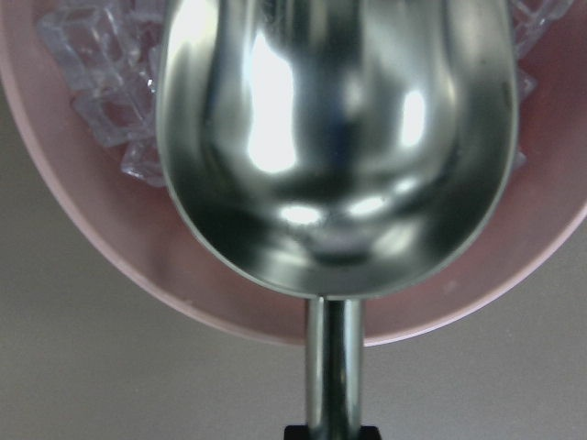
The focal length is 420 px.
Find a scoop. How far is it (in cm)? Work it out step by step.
Position in the image: (336, 137)
Edges: (184, 220), (487, 220)
Size in pixels = 487 - 184 = 303 px
Actual size ~ 8.5 cm
Depth = focal length * actual size / size in pixels = 420 * 8.5 / 303 = 11.8 cm
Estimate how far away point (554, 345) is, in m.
0.254
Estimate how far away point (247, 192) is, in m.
0.117
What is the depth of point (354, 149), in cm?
11.3
